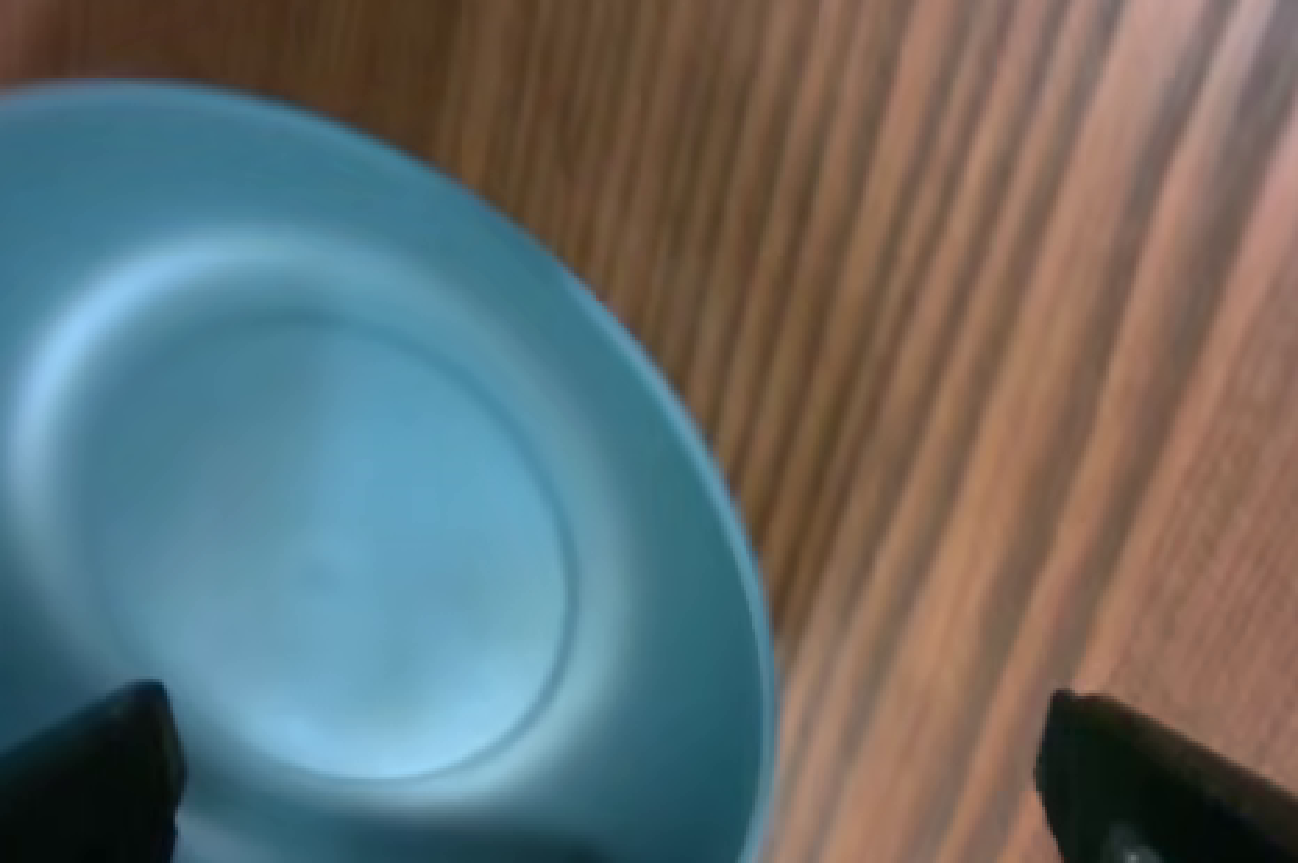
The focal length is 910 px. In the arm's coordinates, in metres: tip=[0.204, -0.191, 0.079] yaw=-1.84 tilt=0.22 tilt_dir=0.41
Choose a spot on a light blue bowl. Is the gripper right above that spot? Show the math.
Light blue bowl: at (215, 430)
Spot straight below the gripper: (694, 472)
Error right in the image: about -0.103 m
Error up in the image: about 0.002 m
Image right, in the arm's axes = (cos(yaw), sin(yaw)) = (cos(-1.84), sin(-1.84)) = (-0.266, -0.964)
Image up, in the arm's axes = (-sin(yaw), cos(yaw)) = (0.964, -0.266)
Move = error right * image right + error up * image up = -0.103 * (-0.266, -0.964) + 0.002 * (0.964, -0.266) = (0.029, 0.099) m
Goal = tip + move = (0.204, -0.191) + (0.029, 0.099) = (0.233, -0.092) m
Distance to move = sqrt(0.029^2 + 0.099^2) = 0.103 m
Lined up (within 0.02 m)? 0.103 >= 0.02, so no
